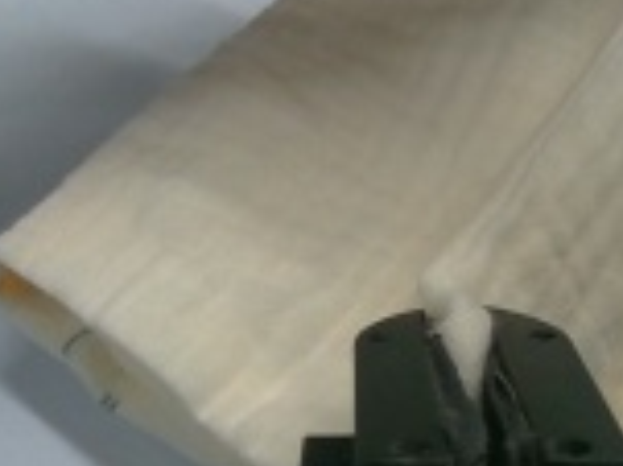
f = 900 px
please estimate depth for the spot at [521, 377]
Give it in millimeters. Depth: 87 millimetres.
please estimate depth for the spot at [30, 154]
Give it in millimeters. Depth: 221 millimetres.
please estimate depth for the spot at [158, 323]
Give it in millimeters. Depth: 145 millimetres.
please estimate depth for the spot at [513, 253]
Give it in millimeters. Depth: 115 millimetres.
please estimate depth for the spot at [138, 10]
Give it in millimeters. Depth: 253 millimetres.
